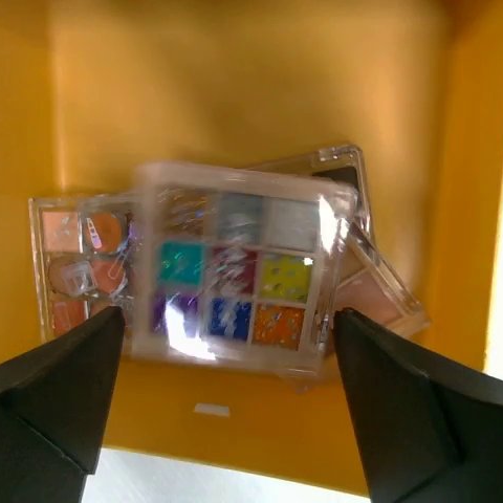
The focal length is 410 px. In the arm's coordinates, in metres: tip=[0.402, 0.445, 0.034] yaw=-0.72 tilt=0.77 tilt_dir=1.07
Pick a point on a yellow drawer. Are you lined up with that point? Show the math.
Yellow drawer: pixel (208, 94)
Where the gripper would land if lowered vertically: (228, 316)
Offset right in the picture ≈ -0.018 m
Offset up in the picture ≈ 0.088 m
Picture right, in the arm's axes = (cos(yaw), sin(yaw)) = (cos(-0.72), sin(-0.72)) = (0.752, -0.659)
Picture up, in the arm's axes = (-sin(yaw), cos(yaw)) = (0.659, 0.752)
Move = offset right × picture right + offset up × picture up = -0.018 × (0.752, -0.659) + 0.088 × (0.659, 0.752) = (0.044, 0.078) m
Goal = tip + move = (0.402, 0.445) + (0.044, 0.078) = (0.446, 0.523) m
Distance to move = √(0.044² + 0.078²) = 0.090 m
Lined up (within 0.02 m)? 0.090 ≥ 0.02, so no
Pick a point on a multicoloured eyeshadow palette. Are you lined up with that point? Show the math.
Multicoloured eyeshadow palette: pixel (235, 268)
Where the gripper would land if lowered vertically: (228, 316)
Offset right in the picture ≈ 0.003 m
Offset up in the picture ≈ 0.017 m
Picture right, in the arm's axes = (cos(yaw), sin(yaw)) = (cos(-0.72), sin(-0.72)) = (0.752, -0.659)
Picture up, in the arm's axes = (-sin(yaw), cos(yaw)) = (0.659, 0.752)
Move = offset right × picture right + offset up × picture up = 0.003 × (0.752, -0.659) + 0.017 × (0.659, 0.752) = (0.013, 0.011) m
Goal = tip + move = (0.402, 0.445) + (0.013, 0.011) = (0.415, 0.456) m
Distance to move = √(0.013² + 0.011²) = 0.017 m
Lined up (within 0.02 m)? 0.017 < 0.02, so yes
